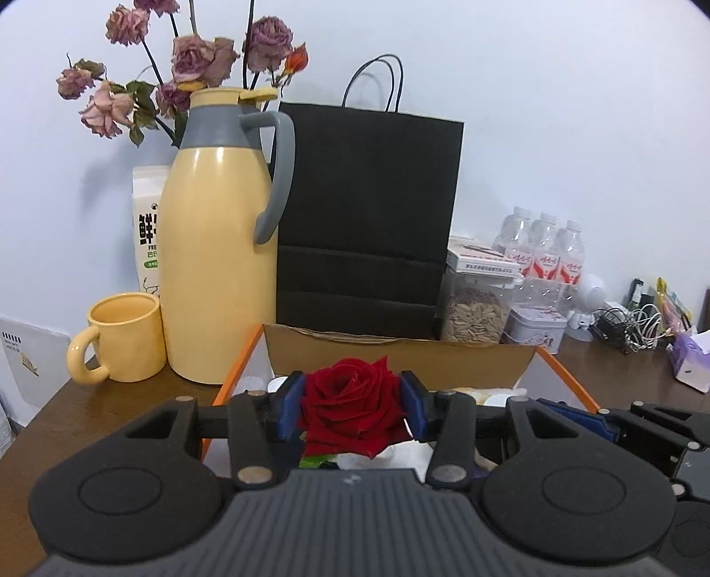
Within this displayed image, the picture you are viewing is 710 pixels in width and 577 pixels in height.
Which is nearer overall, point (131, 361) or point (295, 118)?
point (131, 361)

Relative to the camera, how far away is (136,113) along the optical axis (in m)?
0.314

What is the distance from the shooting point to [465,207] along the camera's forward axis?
1.791 feet

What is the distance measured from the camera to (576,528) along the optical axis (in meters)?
0.036

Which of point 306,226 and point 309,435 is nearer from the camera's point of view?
point 309,435

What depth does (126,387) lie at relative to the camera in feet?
0.993

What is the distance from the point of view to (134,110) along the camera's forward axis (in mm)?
309

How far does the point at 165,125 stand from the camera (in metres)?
0.361

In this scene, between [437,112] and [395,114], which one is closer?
[395,114]

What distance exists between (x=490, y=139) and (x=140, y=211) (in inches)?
21.97

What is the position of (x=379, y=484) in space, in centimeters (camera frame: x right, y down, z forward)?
(0.5, 3.7, 5.7)

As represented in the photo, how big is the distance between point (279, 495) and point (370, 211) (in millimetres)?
414

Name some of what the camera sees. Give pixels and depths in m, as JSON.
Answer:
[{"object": "yellow mug", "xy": [122, 337], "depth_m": 0.291}, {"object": "black paper bag", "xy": [364, 213], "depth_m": 0.438}, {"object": "white wall", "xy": [555, 111], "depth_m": 0.477}, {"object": "milk carton", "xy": [149, 227], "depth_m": 0.361}, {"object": "red rose", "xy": [353, 409], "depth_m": 0.131}, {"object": "brown table", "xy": [111, 400], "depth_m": 0.277}]

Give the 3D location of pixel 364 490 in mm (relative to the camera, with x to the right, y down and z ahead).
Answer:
(2, 37, 55)

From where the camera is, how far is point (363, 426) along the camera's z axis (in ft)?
0.418

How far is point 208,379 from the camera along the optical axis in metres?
0.335

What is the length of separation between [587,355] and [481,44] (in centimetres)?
60.5

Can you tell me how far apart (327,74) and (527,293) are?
514 millimetres
